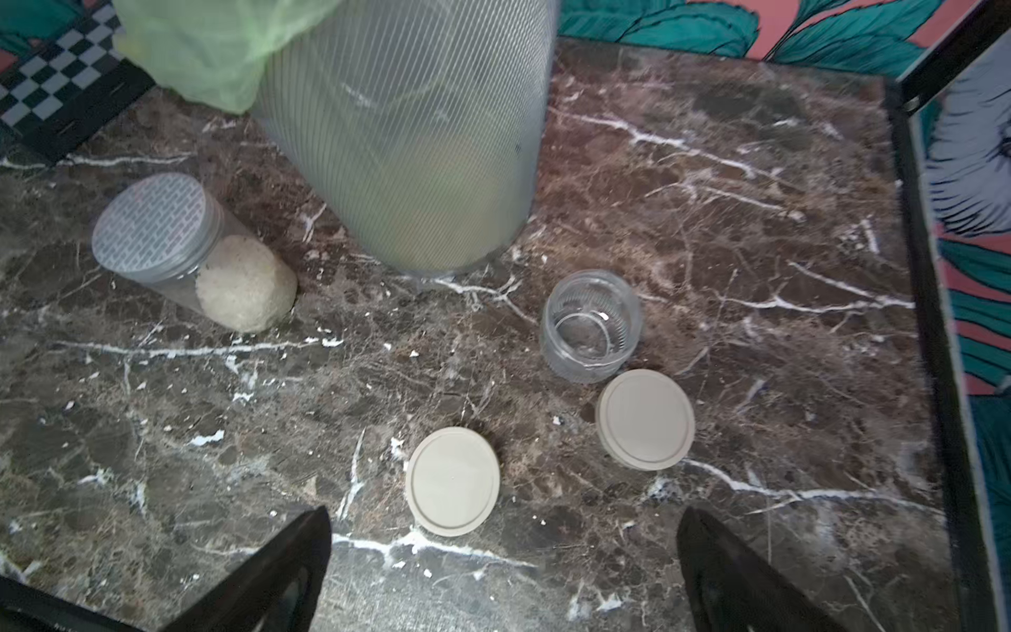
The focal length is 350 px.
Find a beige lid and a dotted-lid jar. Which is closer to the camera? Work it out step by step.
Beige lid: at (454, 464), depth ~ 30.1 cm
Dotted-lid jar: at (166, 238), depth ~ 25.5 cm
Compare the depths: 25.5 < 30.1
Closer to the camera: dotted-lid jar
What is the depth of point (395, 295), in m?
0.371
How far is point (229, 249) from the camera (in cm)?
29.0
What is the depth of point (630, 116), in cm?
43.7
